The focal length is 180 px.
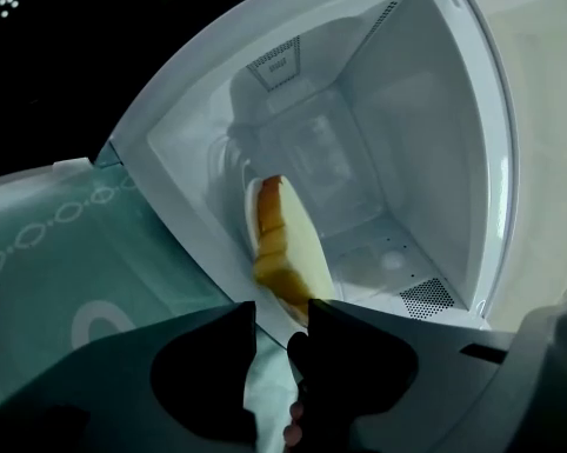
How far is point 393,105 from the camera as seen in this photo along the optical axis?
0.164 m

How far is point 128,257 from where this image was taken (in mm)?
96

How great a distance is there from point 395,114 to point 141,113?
24.8 cm

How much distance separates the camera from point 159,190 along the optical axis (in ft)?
0.323

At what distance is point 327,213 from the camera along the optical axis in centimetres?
32.8

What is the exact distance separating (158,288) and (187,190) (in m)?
0.074

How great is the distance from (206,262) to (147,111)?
0.350 feet

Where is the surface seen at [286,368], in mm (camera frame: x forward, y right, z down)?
(196, 4, 184)

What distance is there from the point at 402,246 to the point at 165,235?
30.5 centimetres

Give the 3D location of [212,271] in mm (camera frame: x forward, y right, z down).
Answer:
(127, -53, 34)

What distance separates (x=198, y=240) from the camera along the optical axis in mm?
116

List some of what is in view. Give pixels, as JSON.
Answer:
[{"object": "white plate", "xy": [252, 212]}]

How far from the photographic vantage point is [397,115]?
0.171 metres

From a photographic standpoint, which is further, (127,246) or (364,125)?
(364,125)

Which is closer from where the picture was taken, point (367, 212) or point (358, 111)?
point (358, 111)

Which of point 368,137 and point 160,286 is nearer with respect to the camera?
point 160,286

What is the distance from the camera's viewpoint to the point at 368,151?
270 mm

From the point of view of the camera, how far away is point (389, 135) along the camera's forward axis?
203mm
